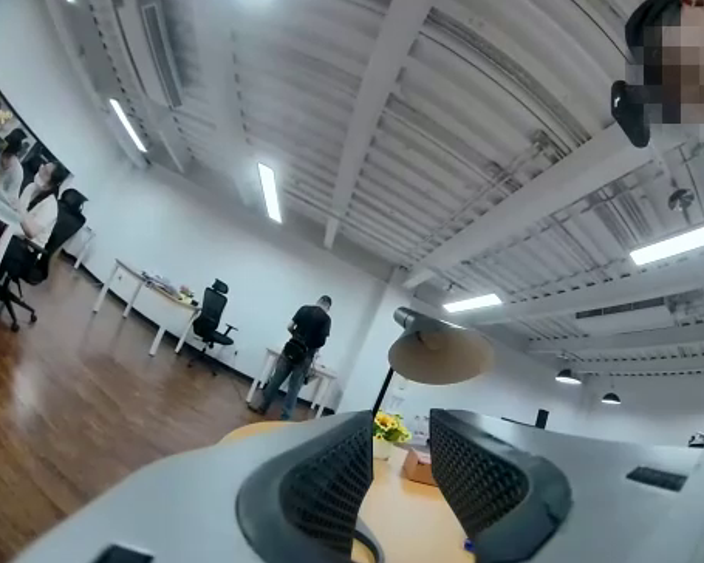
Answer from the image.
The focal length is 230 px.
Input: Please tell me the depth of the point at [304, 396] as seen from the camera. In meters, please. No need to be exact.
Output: Somewhere near 3.7 m.
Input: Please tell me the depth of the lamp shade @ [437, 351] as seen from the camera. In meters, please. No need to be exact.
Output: Somewhere near 0.3 m.
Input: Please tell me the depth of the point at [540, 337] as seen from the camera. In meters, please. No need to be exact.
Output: Somewhere near 4.1 m.
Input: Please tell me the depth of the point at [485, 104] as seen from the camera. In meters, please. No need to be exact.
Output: Somewhere near 1.3 m.
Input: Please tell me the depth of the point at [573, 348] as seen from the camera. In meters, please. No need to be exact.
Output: Somewhere near 3.2 m.
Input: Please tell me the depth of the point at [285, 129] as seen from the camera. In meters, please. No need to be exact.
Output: Somewhere near 2.6 m.
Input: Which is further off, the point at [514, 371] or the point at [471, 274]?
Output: I'd go with the point at [514, 371].
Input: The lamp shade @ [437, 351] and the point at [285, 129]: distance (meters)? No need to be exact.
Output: ~3.1 m
